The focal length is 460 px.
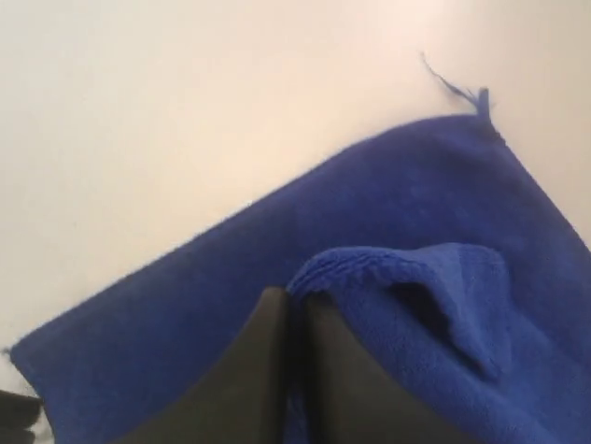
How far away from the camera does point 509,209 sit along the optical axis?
8.96 inches

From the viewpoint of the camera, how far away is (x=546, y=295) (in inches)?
8.49

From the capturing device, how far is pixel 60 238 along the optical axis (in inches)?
10.24

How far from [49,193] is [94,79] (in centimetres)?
7.4

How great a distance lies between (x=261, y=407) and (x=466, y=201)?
189 millimetres

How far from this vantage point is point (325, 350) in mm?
88

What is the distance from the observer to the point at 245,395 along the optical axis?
0.072 metres

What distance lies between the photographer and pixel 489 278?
0.212 meters

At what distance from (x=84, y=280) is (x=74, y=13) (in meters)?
0.172

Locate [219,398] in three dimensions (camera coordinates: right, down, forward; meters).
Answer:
(-0.011, 0.027, 0.071)

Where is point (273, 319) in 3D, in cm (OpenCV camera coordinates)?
(-0.5, 2.0, 9.8)

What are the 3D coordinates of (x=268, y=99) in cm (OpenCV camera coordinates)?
(-1.5, -6.9, 25.9)

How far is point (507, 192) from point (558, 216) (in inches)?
1.00

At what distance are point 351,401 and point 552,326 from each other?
17.9 cm

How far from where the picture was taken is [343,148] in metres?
0.246

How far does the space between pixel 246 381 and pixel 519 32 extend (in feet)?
0.808

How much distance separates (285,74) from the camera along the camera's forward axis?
26.0 centimetres

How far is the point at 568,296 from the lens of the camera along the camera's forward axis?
214 millimetres
